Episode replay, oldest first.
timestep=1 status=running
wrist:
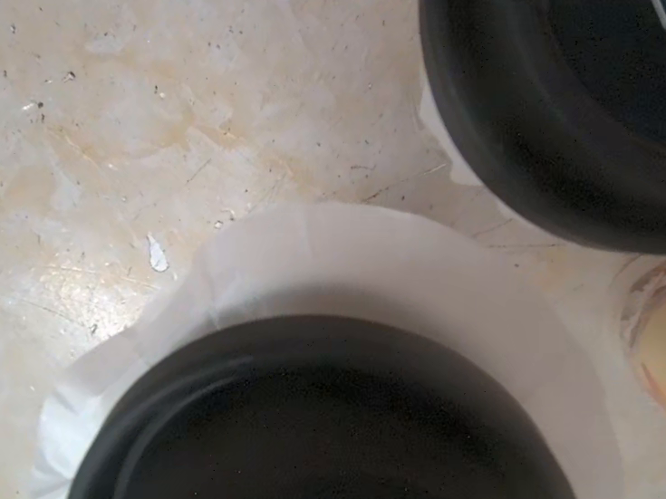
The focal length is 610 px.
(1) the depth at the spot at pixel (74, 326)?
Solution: 29.0 centimetres
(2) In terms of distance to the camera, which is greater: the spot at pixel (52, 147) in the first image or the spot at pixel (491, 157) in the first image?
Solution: The spot at pixel (52, 147) in the first image
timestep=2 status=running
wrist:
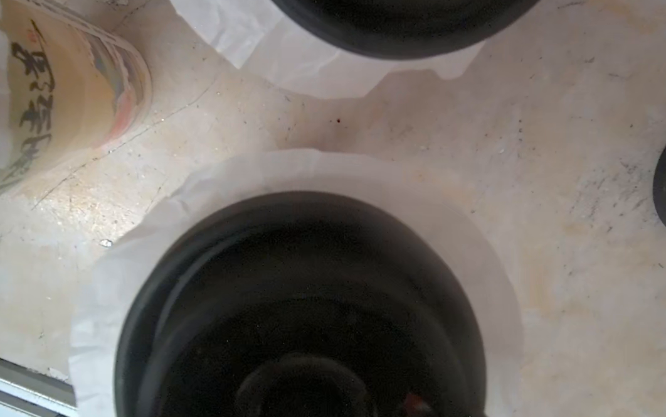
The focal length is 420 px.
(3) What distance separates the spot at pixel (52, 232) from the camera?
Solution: 26.7 centimetres
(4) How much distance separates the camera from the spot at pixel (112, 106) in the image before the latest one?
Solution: 28.1 centimetres
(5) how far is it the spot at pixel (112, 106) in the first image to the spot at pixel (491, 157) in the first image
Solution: 22.0 centimetres
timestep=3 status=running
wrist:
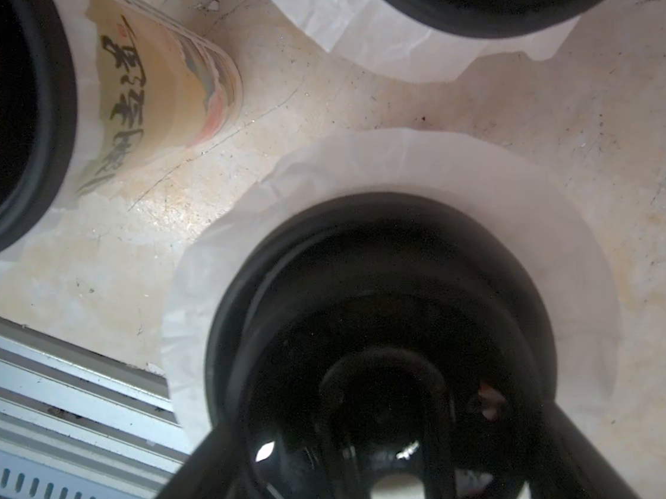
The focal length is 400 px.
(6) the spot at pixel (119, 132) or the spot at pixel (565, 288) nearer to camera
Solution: The spot at pixel (565, 288)
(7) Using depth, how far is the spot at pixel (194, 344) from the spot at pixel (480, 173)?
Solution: 8.2 centimetres
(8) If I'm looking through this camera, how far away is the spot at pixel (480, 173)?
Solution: 8.8 centimetres
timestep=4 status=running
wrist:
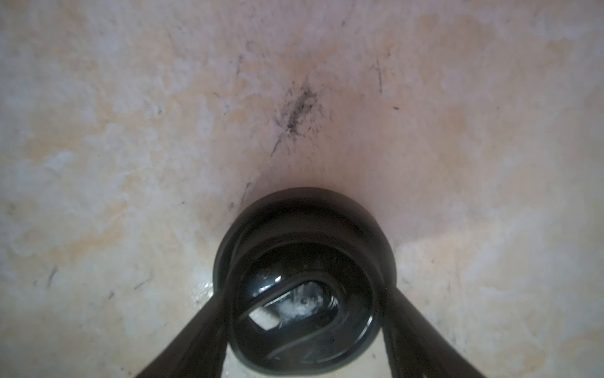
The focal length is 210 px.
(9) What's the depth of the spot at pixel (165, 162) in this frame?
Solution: 10.8 centimetres
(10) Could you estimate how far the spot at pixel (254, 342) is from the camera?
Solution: 9.2 centimetres
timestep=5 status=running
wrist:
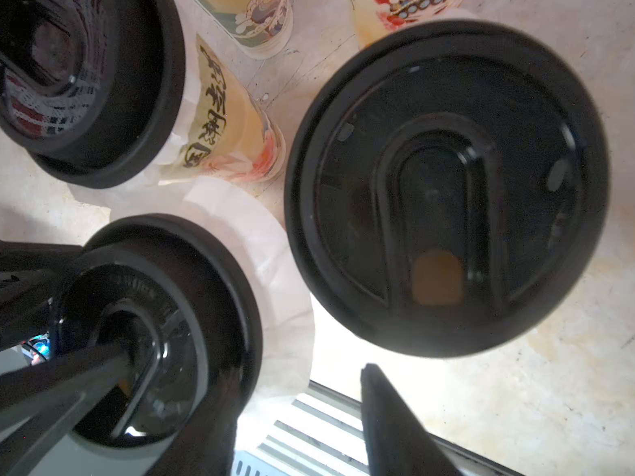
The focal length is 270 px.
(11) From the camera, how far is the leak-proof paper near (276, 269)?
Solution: 9.8 centimetres
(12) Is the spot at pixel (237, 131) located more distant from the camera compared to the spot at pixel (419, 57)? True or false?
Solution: True
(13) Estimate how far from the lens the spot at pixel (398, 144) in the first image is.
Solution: 28.1 centimetres
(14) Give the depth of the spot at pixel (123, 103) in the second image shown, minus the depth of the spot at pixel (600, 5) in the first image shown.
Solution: 10.9 centimetres
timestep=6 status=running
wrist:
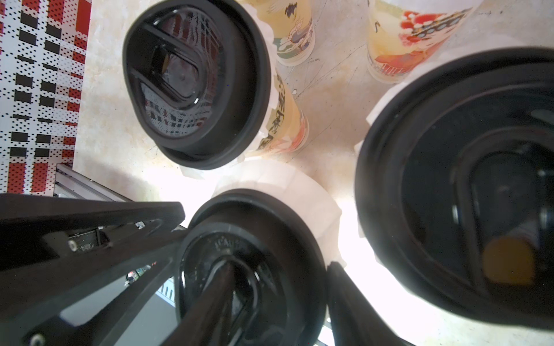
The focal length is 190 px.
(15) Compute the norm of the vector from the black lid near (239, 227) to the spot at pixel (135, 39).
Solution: 10.8 centimetres
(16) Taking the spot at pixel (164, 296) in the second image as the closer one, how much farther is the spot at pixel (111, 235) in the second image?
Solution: 17.9 centimetres
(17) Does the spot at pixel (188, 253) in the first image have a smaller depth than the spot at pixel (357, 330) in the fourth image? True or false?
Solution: False
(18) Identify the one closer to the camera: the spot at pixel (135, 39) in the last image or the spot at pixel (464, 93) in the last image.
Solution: The spot at pixel (464, 93) in the last image
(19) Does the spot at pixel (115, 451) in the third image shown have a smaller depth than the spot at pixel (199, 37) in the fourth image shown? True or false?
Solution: False
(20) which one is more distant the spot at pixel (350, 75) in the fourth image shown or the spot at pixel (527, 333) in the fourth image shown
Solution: The spot at pixel (527, 333) in the fourth image shown
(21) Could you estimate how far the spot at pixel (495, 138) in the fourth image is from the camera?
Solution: 10.2 centimetres
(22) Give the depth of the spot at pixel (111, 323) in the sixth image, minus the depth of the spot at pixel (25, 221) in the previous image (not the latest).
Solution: -24.8 centimetres
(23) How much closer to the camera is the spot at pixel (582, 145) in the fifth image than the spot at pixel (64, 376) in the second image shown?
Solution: 22.3 centimetres
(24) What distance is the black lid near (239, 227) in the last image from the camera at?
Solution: 8.6 centimetres
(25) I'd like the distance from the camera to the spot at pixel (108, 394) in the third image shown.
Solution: 33.8 centimetres
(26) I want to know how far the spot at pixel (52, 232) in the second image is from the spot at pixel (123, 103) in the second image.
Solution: 12.1 centimetres
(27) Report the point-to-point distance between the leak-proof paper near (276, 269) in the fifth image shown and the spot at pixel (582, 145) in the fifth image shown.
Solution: 8.7 centimetres
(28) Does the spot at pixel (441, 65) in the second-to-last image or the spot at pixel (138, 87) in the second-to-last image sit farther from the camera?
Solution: The spot at pixel (138, 87) in the second-to-last image
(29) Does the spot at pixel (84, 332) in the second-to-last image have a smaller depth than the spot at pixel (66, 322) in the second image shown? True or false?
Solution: True
